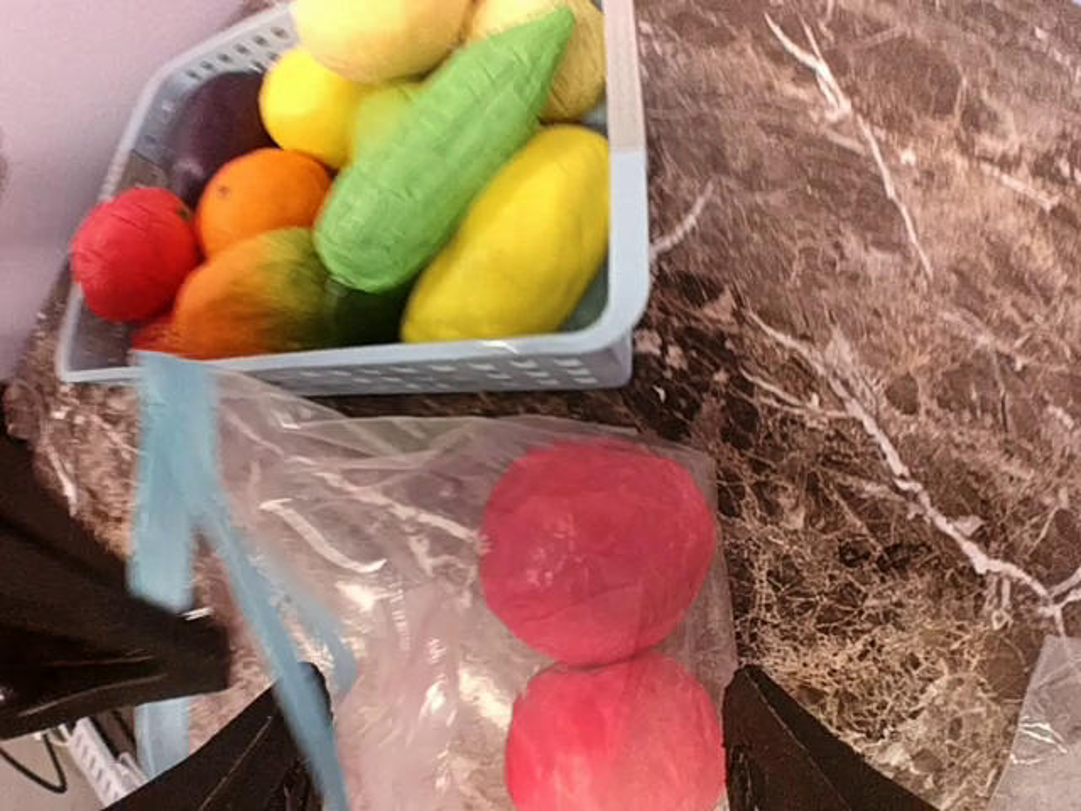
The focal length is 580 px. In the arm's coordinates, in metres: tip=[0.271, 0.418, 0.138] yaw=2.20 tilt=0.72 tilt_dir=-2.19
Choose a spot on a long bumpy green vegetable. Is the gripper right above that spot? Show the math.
Long bumpy green vegetable: pixel (396, 206)
Spot straight below the gripper: (618, 611)
Gap right in the picture: about -0.054 m
Gap up in the picture: about 0.132 m
Picture right, in the arm's axes = (cos(yaw), sin(yaw)) = (cos(2.20), sin(2.20)) = (-0.589, 0.808)
Picture up, in the arm's axes = (-sin(yaw), cos(yaw)) = (-0.808, -0.589)
Move = gap right * picture right + gap up * picture up = -0.054 * (-0.589, 0.808) + 0.132 * (-0.808, -0.589) = (-0.075, -0.121) m
New position = tip + move = (0.271, 0.418) + (-0.075, -0.121) = (0.196, 0.297) m
Distance to move = sqrt((-0.075)^2 + (-0.121)^2) = 0.142 m
Lined up (within 0.02 m)? 0.142 >= 0.02, so no
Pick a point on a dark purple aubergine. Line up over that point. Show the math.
Dark purple aubergine: pixel (220, 127)
Spot straight below the gripper: (618, 611)
Gap right in the picture: about -0.191 m
Gap up in the picture: about 0.237 m
Picture right, in the arm's axes = (cos(yaw), sin(yaw)) = (cos(2.20), sin(2.20)) = (-0.589, 0.808)
Picture up, in the arm's axes = (-sin(yaw), cos(yaw)) = (-0.808, -0.589)
Move = gap right * picture right + gap up * picture up = -0.191 * (-0.589, 0.808) + 0.237 * (-0.808, -0.589) = (-0.079, -0.294) m
New position = tip + move = (0.271, 0.418) + (-0.079, -0.294) = (0.192, 0.124) m
Distance to move = sqrt((-0.079)^2 + (-0.294)^2) = 0.304 m
Lined up to begin with (within 0.02 m)? 0.304 >= 0.02, so no
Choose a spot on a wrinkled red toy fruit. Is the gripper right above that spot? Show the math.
Wrinkled red toy fruit: pixel (132, 245)
Spot straight below the gripper: (618, 611)
Gap right in the picture: about -0.198 m
Gap up in the picture: about 0.151 m
Picture right, in the arm's axes = (cos(yaw), sin(yaw)) = (cos(2.20), sin(2.20)) = (-0.589, 0.808)
Picture up, in the arm's axes = (-sin(yaw), cos(yaw)) = (-0.808, -0.589)
Move = gap right * picture right + gap up * picture up = -0.198 * (-0.589, 0.808) + 0.151 * (-0.808, -0.589) = (-0.005, -0.249) m
New position = tip + move = (0.271, 0.418) + (-0.005, -0.249) = (0.266, 0.169) m
Distance to move = sqrt((-0.005)^2 + (-0.249)^2) = 0.249 m
Lined up (within 0.02 m)? 0.249 >= 0.02, so no
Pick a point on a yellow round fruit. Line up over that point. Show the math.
Yellow round fruit: pixel (306, 102)
Spot straight below the gripper: (618, 611)
Gap right in the picture: about -0.126 m
Gap up in the picture: about 0.226 m
Picture right, in the arm's axes = (cos(yaw), sin(yaw)) = (cos(2.20), sin(2.20)) = (-0.589, 0.808)
Picture up, in the arm's axes = (-sin(yaw), cos(yaw)) = (-0.808, -0.589)
Move = gap right * picture right + gap up * picture up = -0.126 * (-0.589, 0.808) + 0.226 * (-0.808, -0.589) = (-0.108, -0.235) m
New position = tip + move = (0.271, 0.418) + (-0.108, -0.235) = (0.163, 0.183) m
Distance to move = sqrt((-0.108)^2 + (-0.235)^2) = 0.259 m
Lined up to begin with (within 0.02 m)? 0.259 >= 0.02, so no
